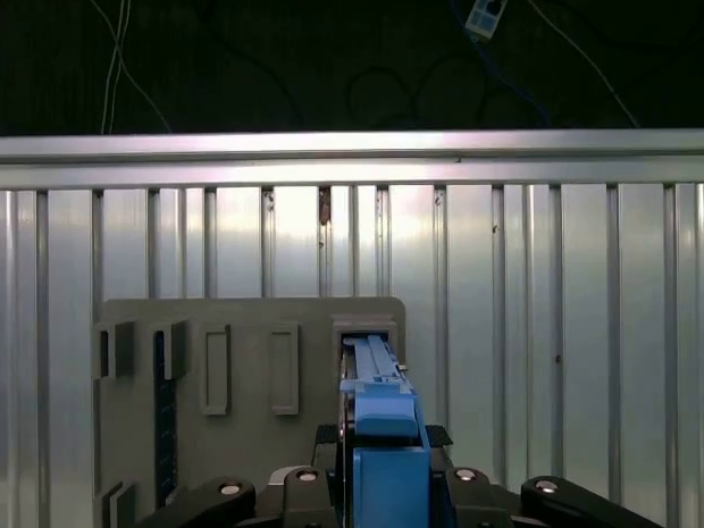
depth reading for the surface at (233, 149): 31 cm
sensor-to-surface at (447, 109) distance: 114 cm
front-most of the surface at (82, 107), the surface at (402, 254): The surface at (402, 254)
